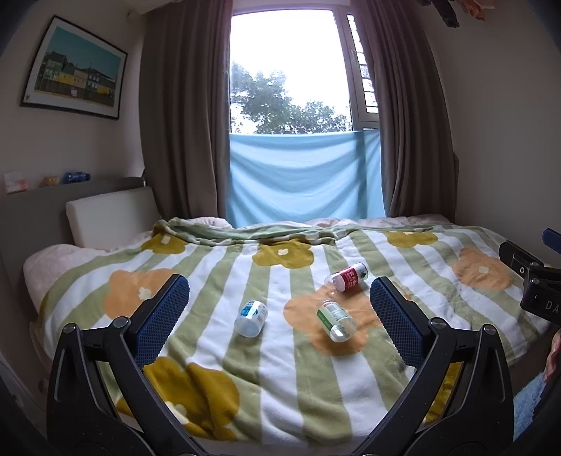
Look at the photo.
Between the blue-label cup at <251, 319> and the spot at <420, 282>, the one that lies farther from the camera is the spot at <420, 282>.
In this photo, of the flowered blanket at <281, 368> and the red-label cup at <347, 276>, the more distant one is the red-label cup.
Of the green-label cup at <335, 320> and the white pillow at <108, 214>, the more distant from the viewpoint is the white pillow.
Ranking the spot at <105, 188> and the spot at <331, 54> by depth, the farther comes out as the spot at <331, 54>.
